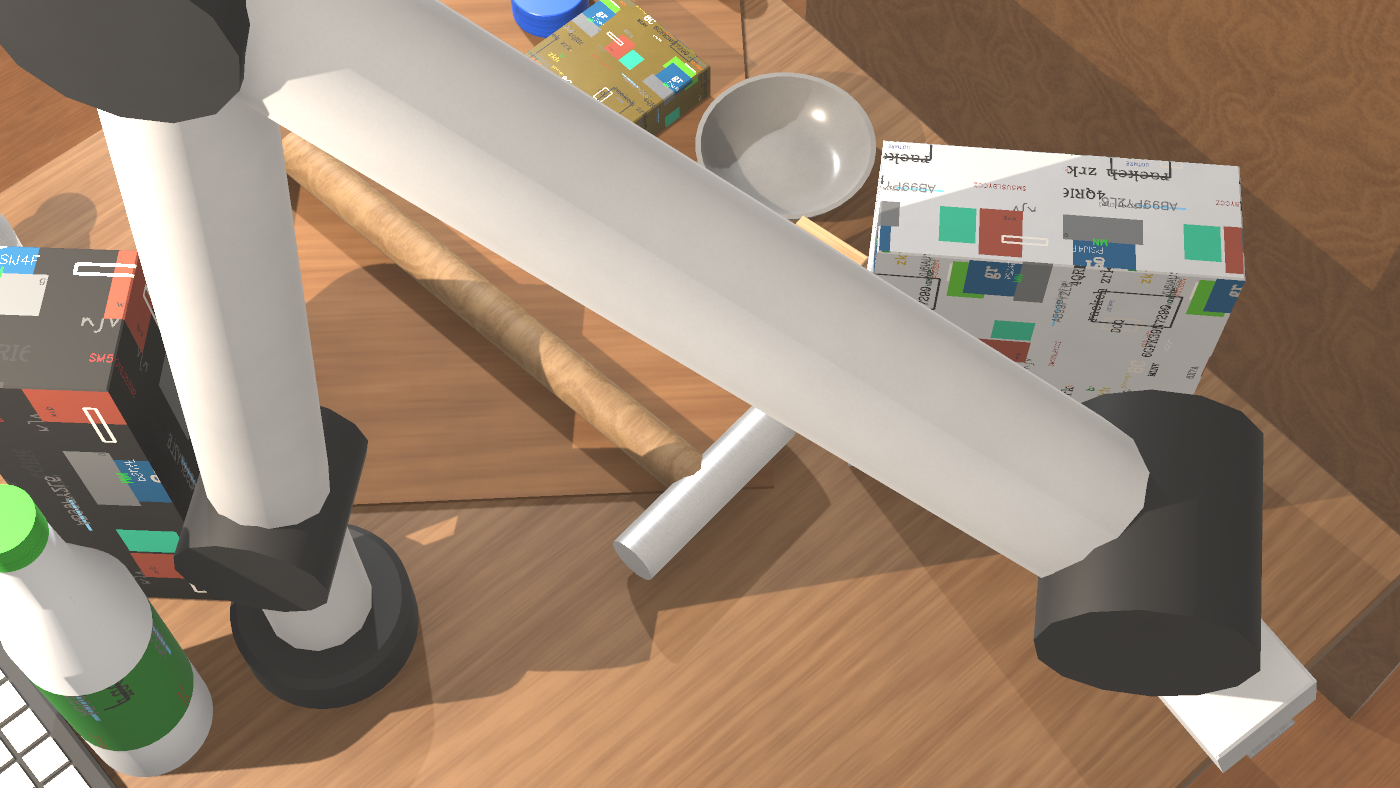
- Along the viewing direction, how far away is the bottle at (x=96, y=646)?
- 79.8 centimetres
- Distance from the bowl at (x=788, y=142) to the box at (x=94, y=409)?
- 45.7 centimetres
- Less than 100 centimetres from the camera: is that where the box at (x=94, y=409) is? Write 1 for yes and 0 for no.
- 1
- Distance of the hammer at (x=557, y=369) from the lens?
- 99.9 centimetres
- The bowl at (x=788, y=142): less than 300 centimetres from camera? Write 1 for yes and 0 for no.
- 1
